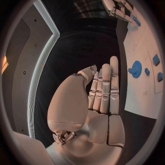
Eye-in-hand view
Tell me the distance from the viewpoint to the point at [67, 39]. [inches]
About 37.8 inches from the camera.
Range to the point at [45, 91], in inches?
29.7 inches.
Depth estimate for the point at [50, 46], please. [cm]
Close to 110.5 centimeters.
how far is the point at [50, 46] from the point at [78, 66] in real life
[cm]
About 133.5 centimeters apart.
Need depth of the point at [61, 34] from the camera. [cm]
122.9 centimeters or so.
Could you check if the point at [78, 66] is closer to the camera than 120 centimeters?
Yes.
